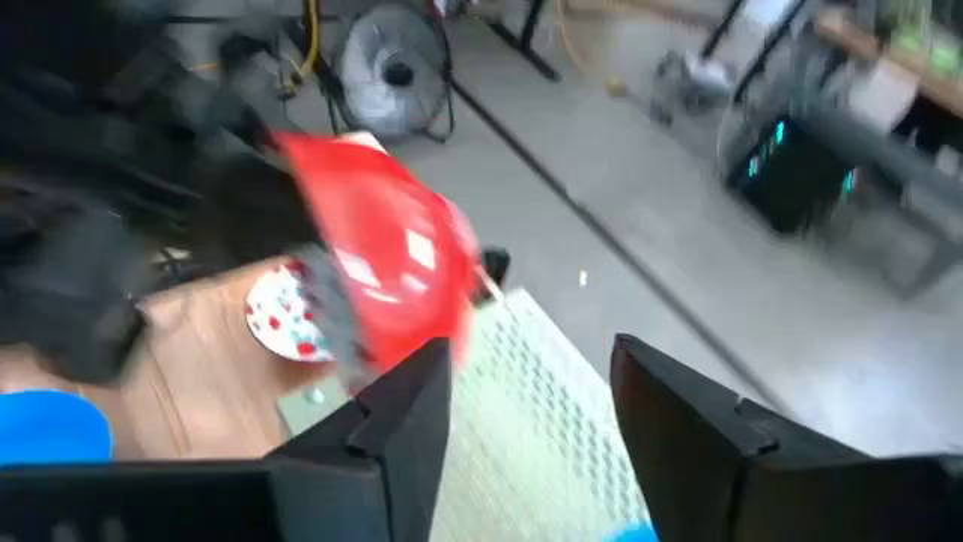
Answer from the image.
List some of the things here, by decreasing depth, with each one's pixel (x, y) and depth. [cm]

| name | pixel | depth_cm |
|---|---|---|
| black fan | [391, 65] | 195.2 |
| white plate with red pattern | [282, 315] | 48.4 |
| blue bowl | [36, 426] | 36.0 |
| light green drying mat | [536, 447] | 35.0 |

